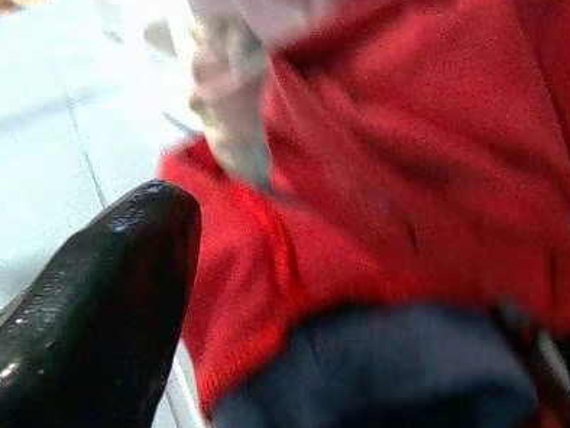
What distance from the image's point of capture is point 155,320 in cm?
8.5

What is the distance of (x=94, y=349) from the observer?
0.224 ft

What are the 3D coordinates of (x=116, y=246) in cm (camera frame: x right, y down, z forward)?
(-2.1, 0.4, 7.5)

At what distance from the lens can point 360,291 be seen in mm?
162

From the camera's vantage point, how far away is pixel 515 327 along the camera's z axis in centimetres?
15.2

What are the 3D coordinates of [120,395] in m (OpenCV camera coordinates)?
(-0.020, 0.022, 0.075)

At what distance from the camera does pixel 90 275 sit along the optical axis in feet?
0.235

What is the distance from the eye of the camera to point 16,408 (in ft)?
0.194

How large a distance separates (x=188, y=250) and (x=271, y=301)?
70 mm

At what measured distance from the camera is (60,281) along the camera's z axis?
0.071 m

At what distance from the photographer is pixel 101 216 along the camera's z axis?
88 mm

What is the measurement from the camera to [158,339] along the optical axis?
8.6 centimetres

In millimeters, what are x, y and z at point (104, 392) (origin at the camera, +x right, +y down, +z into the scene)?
(-21, 20, 71)
